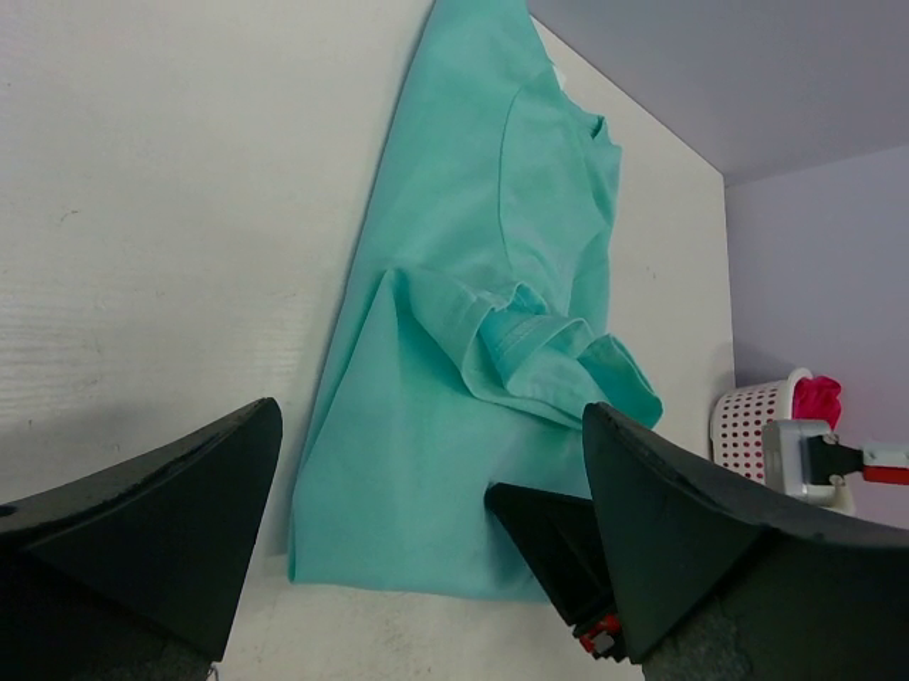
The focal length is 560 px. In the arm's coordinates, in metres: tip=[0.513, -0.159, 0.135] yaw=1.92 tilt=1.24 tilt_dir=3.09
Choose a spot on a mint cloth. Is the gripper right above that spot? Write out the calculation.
Mint cloth: at (469, 355)
Spot straight below the gripper: (228, 418)
Error right in the image ≈ 0.097 m
Error up in the image ≈ 0.034 m
Image right, in the arm's axes = (cos(yaw), sin(yaw)) = (cos(1.92), sin(1.92)) = (-0.342, 0.940)
Image up, in the arm's axes = (-sin(yaw), cos(yaw)) = (-0.940, -0.342)
Move = error right × image right + error up × image up = 0.097 × (-0.342, 0.940) + 0.034 × (-0.940, -0.342) = (-0.065, 0.080) m
Target = tip + move = (0.513, -0.159) + (-0.065, 0.080) = (0.448, -0.079) m
Length of the move = √((-0.065)² + 0.080²) = 0.103 m
Lined up (within 0.02 m)? 0.103 ≥ 0.02, so no
